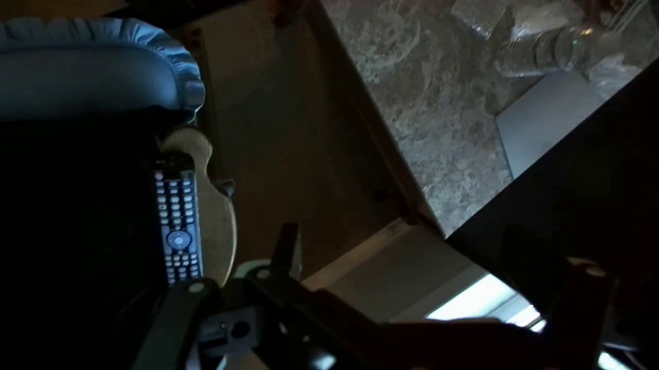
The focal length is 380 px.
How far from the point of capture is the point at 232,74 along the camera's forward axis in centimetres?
108.6

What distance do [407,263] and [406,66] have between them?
0.625m

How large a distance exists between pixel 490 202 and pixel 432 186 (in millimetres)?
118

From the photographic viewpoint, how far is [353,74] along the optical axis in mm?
621

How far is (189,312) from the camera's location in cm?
9.6

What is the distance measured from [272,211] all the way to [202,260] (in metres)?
0.695

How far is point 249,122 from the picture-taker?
1.128m

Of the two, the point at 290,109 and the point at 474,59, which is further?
the point at 290,109

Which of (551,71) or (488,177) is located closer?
(551,71)

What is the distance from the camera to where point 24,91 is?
58.2cm

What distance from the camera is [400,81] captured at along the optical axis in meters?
0.618

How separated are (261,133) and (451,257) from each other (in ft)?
2.129

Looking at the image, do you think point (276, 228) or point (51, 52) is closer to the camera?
point (51, 52)

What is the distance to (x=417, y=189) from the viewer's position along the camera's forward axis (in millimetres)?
685

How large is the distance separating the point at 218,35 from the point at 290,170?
1.435 ft

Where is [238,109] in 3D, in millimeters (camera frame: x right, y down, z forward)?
(-276, -231, 1112)

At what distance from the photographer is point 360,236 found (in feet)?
4.244

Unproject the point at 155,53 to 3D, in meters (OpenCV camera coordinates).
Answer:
(-0.295, -0.226, 0.632)

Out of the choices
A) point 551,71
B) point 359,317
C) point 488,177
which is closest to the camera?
point 359,317

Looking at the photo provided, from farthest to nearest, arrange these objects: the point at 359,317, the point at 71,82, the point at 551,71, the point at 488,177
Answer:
the point at 488,177 > the point at 71,82 > the point at 551,71 > the point at 359,317

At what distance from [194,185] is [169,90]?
290 mm

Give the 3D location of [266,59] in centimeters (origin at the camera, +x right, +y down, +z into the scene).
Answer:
(-19.0, -37.3, 109.6)

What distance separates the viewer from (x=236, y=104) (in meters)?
1.108
